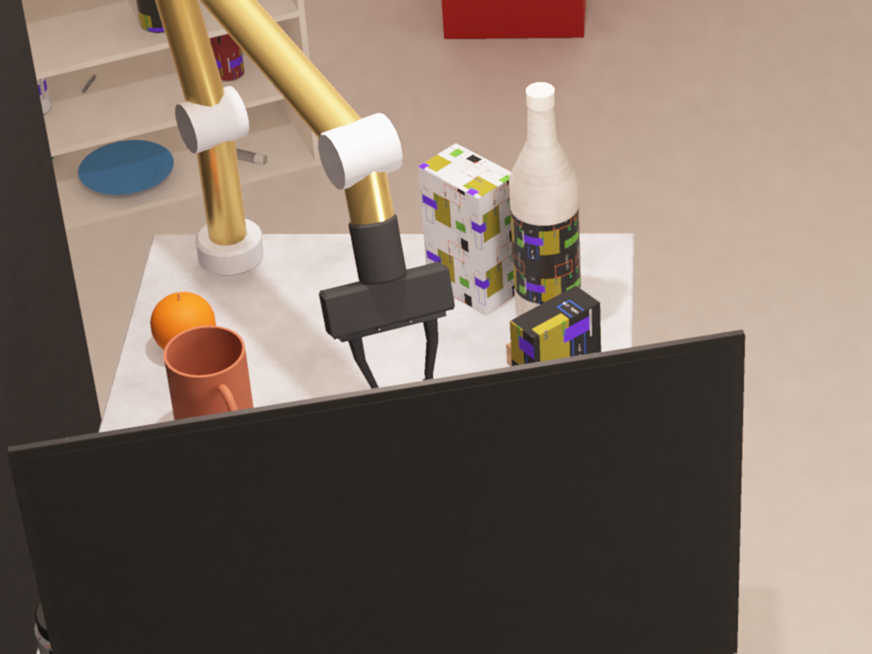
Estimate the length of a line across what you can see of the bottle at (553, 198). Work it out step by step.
Physical size ≈ 7.4 cm
Opposite edges: (510, 200), (578, 197)
Apparent size = √((578 - 510)² + (200 - 197)²) = 68 px
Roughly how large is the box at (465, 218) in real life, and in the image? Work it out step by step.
Physical size ≈ 18.4 cm
Opposite edges: (463, 147), (469, 305)
Apparent size = √((469 - 463)² + (305 - 147)²) = 158 px
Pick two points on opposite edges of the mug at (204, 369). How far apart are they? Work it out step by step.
Physical size ≈ 8.6 cm
Opposite edges: (167, 376), (247, 363)
Apparent size = √((247 - 167)² + (376 - 363)²) = 81 px
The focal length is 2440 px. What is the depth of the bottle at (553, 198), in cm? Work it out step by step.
Distance = focal length · physical size / apparent size = 2440 · 7.4 / 68 = 265.5 cm
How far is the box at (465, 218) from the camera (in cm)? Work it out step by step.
Distance = focal length · physical size / apparent size = 2440 · 18.4 / 158 = 284.2 cm
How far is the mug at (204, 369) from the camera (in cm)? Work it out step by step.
Distance = focal length · physical size / apparent size = 2440 · 8.6 / 81 = 259.1 cm
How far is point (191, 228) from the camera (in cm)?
428.5
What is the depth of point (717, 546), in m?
2.138
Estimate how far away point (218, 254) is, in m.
2.858
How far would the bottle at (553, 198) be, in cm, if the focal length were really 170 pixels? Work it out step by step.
Distance = focal length · physical size / apparent size = 170 · 7.4 / 68 = 18.5 cm
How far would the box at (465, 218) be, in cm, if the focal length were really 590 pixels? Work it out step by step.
Distance = focal length · physical size / apparent size = 590 · 18.4 / 158 = 68.7 cm
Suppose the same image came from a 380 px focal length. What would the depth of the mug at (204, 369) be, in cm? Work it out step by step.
Distance = focal length · physical size / apparent size = 380 · 8.6 / 81 = 40.3 cm
